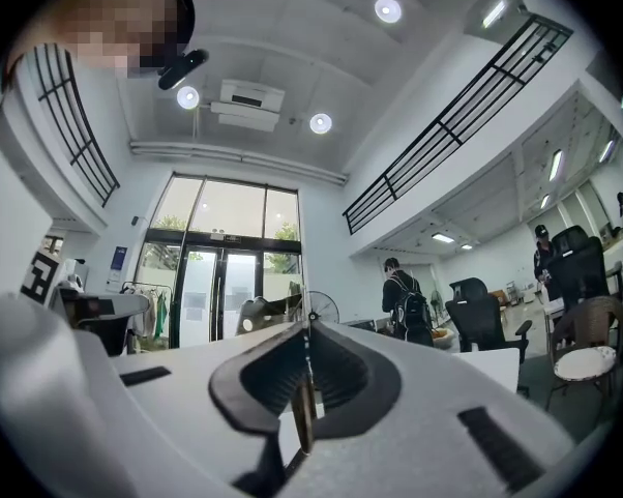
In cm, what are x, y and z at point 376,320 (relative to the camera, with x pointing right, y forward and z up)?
(149.3, 327.2, -164.8)

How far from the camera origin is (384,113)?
2.631 m

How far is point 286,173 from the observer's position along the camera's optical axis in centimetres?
399.9

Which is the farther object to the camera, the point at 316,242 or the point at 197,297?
the point at 316,242

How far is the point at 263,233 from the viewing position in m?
3.492

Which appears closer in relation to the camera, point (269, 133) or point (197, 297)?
point (197, 297)

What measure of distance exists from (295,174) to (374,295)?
3815 mm

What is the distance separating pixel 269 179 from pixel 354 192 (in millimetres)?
2307

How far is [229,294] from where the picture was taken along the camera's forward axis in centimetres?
268.3

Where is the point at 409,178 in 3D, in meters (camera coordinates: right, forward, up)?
(1.795, 2.426, 1.273)

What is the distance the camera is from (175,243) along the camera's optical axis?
252.9cm

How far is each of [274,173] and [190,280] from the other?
325.1 centimetres

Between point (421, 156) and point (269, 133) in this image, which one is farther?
point (269, 133)

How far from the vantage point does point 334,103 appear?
315.5 cm

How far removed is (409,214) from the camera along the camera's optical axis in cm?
232.7

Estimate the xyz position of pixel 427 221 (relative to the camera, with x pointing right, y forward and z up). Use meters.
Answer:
(2.475, 2.838, 0.578)

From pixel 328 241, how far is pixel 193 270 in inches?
118.22

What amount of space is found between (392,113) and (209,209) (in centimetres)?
477.6

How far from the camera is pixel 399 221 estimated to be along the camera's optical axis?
2.494m

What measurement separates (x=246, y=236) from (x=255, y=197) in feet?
4.082

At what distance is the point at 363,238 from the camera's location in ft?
11.022
